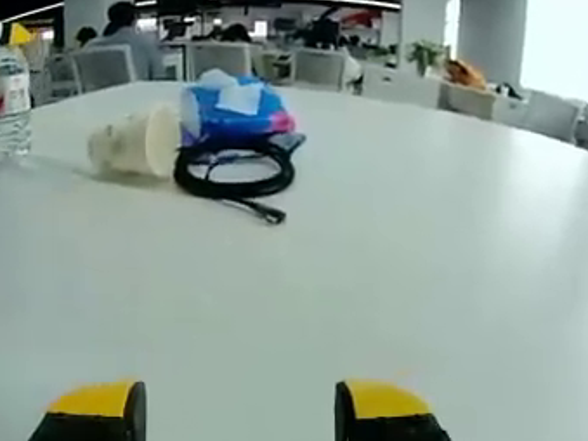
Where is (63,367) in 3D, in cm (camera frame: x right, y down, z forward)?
(-11.0, 7.3, 14.3)

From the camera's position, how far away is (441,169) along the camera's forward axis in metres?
0.476

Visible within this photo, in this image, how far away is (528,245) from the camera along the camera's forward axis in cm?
30.5

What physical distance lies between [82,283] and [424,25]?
5845 mm

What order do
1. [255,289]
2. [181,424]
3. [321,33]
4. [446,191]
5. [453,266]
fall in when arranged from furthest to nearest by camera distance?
[321,33], [446,191], [453,266], [255,289], [181,424]

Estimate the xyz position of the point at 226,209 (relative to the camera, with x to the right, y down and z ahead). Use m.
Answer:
(-0.058, -0.010, 0.313)

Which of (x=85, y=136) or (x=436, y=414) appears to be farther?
(x=85, y=136)

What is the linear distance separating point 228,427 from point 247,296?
91 millimetres

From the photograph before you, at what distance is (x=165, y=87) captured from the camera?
1.035m

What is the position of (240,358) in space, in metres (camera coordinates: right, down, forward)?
(-0.025, 0.068, 0.170)

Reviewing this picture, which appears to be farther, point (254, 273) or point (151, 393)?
point (254, 273)

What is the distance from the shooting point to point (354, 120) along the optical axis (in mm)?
706

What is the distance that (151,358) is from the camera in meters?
0.161

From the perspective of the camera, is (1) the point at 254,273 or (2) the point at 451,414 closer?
(2) the point at 451,414

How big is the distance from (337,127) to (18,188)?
19.86 inches

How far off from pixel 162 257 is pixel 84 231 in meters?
0.079

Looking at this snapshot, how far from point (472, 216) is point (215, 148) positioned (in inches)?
11.56

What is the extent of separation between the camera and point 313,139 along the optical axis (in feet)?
1.769

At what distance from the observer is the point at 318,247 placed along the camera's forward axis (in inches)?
10.66

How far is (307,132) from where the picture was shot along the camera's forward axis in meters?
0.579

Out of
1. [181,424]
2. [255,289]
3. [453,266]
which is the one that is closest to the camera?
[181,424]

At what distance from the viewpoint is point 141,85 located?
1080mm

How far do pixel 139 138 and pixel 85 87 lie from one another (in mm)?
2160
